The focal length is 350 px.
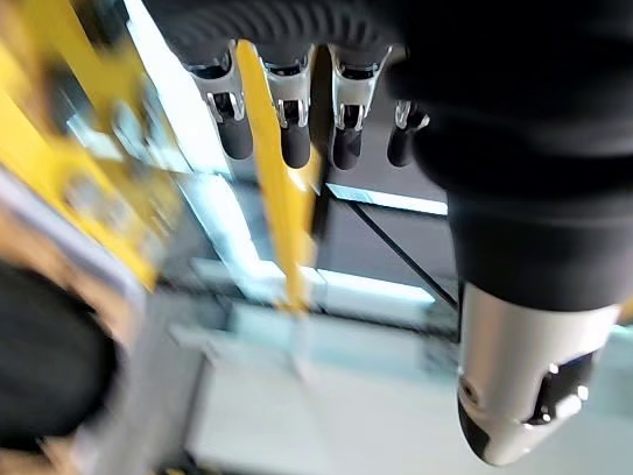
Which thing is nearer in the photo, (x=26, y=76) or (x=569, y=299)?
(x=569, y=299)

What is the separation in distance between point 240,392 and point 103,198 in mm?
1745

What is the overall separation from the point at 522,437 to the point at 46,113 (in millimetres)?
756

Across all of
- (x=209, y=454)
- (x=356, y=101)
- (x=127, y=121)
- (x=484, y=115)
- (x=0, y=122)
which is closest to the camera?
(x=484, y=115)

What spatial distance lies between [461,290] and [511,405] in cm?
4.3

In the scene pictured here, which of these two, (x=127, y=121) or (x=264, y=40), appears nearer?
(x=264, y=40)

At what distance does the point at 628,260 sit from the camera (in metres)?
0.059

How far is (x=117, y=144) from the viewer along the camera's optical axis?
2.550 feet

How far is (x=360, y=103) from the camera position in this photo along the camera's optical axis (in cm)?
13.7

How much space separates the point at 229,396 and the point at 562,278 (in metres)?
2.375

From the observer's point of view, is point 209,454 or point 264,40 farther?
point 209,454

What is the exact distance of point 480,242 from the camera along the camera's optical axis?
2.71 inches

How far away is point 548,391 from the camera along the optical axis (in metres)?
0.090

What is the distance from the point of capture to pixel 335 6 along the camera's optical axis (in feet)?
0.203

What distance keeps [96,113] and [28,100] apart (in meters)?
0.143

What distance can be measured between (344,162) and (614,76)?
134 mm

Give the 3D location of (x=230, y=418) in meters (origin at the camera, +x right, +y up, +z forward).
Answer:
(-0.511, -1.074, 2.091)

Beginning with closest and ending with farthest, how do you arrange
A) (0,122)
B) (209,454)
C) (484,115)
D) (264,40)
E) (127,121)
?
(484,115), (264,40), (0,122), (127,121), (209,454)

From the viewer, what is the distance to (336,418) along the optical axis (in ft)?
6.875

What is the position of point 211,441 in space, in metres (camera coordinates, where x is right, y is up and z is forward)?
(-0.601, -1.173, 2.026)

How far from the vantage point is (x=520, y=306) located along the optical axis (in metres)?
0.072

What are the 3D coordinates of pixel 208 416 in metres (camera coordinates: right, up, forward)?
(-0.640, -1.058, 2.093)

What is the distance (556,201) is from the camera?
0.054 metres
